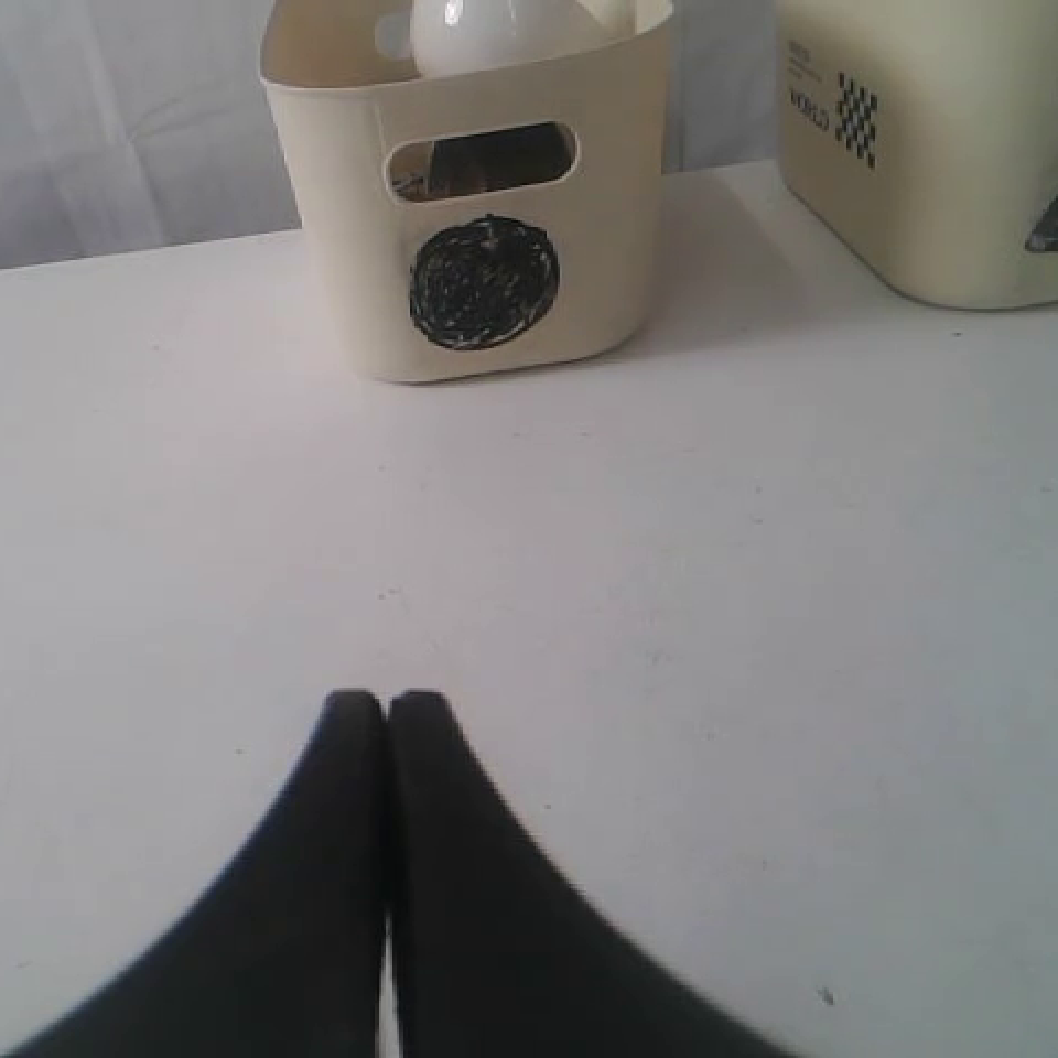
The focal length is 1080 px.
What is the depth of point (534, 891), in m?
0.078
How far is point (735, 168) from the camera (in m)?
0.680
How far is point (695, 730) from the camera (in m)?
0.323
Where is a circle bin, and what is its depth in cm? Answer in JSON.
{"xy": [503, 263], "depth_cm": 46.7}
